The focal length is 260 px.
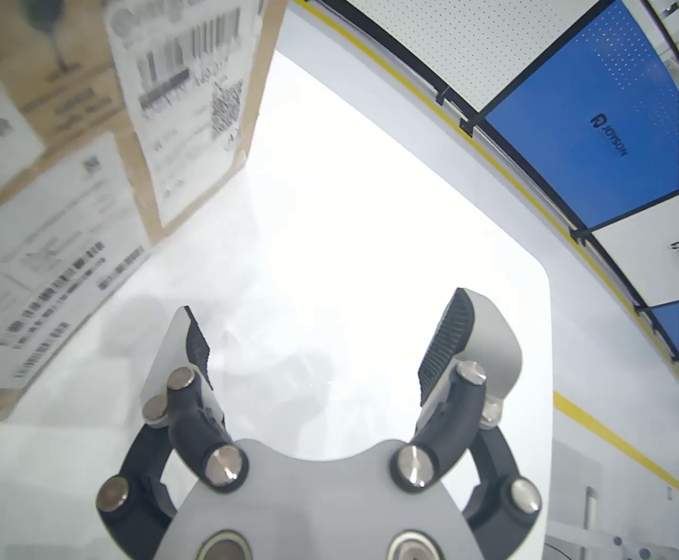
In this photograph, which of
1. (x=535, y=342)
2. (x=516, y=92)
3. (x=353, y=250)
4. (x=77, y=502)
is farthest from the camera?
(x=516, y=92)

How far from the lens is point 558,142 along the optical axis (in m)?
1.70

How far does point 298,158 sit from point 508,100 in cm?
222.3

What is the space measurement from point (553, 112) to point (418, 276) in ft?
7.47

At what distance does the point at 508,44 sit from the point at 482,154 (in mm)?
676

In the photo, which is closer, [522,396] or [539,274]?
[522,396]

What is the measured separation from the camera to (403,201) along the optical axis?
0.964 ft

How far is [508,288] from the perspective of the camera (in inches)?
13.15

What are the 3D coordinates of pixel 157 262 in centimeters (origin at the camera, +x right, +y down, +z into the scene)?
(-11.4, -1.7, 17.5)

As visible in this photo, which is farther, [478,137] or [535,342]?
[478,137]

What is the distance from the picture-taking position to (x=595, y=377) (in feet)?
5.49

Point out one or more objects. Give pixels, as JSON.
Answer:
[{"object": "box", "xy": [260, 78]}]

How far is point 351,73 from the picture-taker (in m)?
1.44

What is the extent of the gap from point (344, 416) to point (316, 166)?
0.750 ft

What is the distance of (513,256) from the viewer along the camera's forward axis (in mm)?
361

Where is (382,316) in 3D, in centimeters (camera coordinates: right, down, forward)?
(5.2, 2.9, 23.9)

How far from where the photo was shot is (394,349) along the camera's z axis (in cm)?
23.5

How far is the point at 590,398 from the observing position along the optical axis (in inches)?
61.51
